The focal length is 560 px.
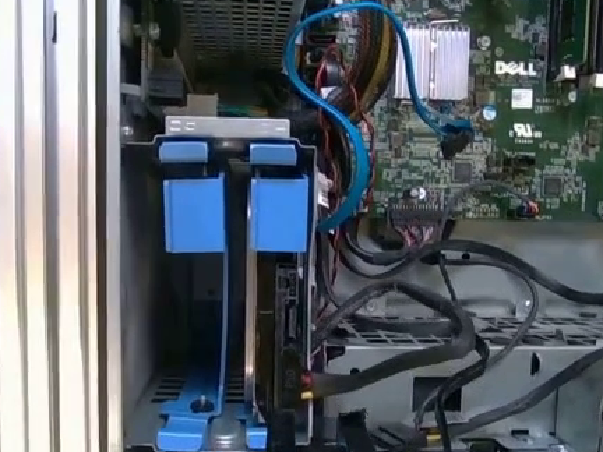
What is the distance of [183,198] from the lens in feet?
0.64

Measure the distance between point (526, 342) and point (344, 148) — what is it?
13.3cm

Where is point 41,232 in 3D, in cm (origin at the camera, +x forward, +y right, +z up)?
(33.4, -16.1, -0.4)

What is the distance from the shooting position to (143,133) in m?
0.21

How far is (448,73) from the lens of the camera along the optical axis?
0.34 metres

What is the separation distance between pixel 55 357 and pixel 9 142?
13.6 cm

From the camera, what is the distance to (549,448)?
25.6 centimetres

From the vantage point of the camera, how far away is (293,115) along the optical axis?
0.28 metres

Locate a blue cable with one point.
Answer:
[352, 133]

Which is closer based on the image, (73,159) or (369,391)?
(369,391)

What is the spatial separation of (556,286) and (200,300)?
0.736 feet

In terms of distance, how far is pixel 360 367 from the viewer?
10.26 inches

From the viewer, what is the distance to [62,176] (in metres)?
0.34

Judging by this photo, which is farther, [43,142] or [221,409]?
[43,142]

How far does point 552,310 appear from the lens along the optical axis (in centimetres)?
35.9

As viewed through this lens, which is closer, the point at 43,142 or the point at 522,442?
the point at 522,442

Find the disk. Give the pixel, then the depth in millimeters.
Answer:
(286,324), 204 millimeters

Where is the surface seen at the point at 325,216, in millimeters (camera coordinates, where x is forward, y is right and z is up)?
(264, 11, 4)

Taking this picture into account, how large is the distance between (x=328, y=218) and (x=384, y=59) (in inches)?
3.29
